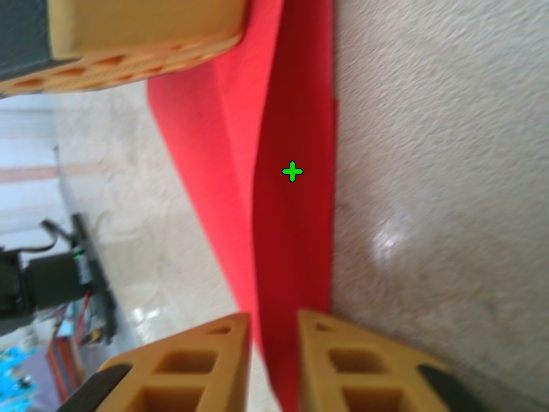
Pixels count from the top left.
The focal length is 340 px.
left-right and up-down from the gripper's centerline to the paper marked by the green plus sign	right by 0.4 cm, up by 4.1 cm
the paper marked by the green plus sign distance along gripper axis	1.2 cm
